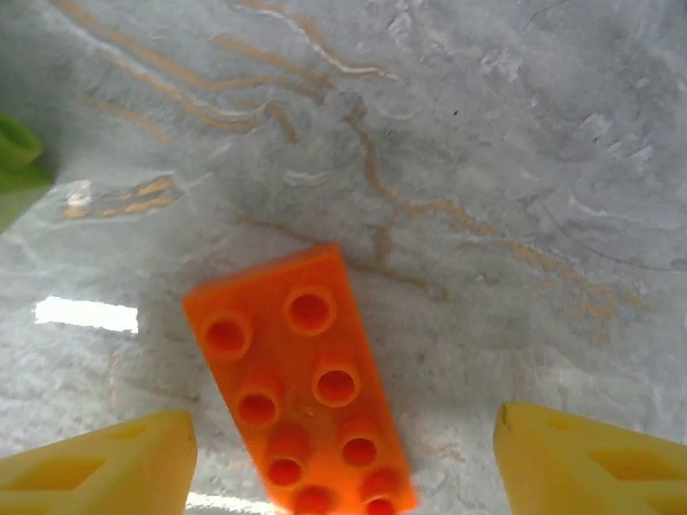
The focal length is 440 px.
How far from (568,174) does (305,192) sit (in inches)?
2.07

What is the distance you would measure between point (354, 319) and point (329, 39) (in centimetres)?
5.2

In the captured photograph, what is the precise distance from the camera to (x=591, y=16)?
0.079m

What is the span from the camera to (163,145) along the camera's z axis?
0.271 ft

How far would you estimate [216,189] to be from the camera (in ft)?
0.279

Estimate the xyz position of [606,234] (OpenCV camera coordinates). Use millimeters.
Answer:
(55, -5, 91)

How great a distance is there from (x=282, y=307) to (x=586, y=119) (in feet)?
0.226

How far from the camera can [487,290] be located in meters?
0.093

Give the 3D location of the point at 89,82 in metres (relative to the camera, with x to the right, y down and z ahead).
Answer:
(-0.047, -0.032, 0.079)

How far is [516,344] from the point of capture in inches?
3.82

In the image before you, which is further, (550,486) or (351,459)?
(351,459)

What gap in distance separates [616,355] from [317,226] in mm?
74

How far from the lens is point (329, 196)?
0.086 metres

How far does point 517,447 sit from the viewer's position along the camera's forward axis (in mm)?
83

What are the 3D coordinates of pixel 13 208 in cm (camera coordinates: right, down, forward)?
(-6.1, -0.9, 7.9)

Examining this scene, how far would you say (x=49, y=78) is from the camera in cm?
7.8

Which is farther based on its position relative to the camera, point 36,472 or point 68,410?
point 68,410

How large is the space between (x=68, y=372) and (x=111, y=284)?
24 millimetres

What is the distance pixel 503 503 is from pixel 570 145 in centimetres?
8.8

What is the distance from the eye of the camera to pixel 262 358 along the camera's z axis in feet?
0.279
